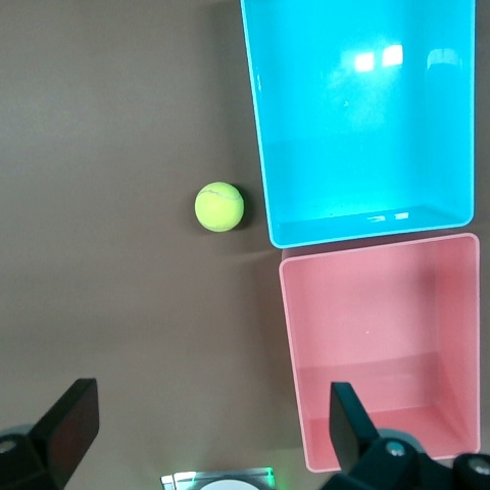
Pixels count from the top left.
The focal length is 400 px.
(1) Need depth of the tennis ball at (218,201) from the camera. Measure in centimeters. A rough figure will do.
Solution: I'd estimate 51 centimeters.
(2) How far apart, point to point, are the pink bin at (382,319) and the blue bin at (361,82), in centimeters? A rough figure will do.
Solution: roughly 35 centimeters
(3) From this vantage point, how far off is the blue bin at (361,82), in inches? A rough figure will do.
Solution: The depth is 21 inches.
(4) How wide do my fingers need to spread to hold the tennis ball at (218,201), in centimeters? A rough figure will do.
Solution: Around 6 centimeters, I'd say.
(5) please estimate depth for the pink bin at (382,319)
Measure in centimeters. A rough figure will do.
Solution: Around 61 centimeters.
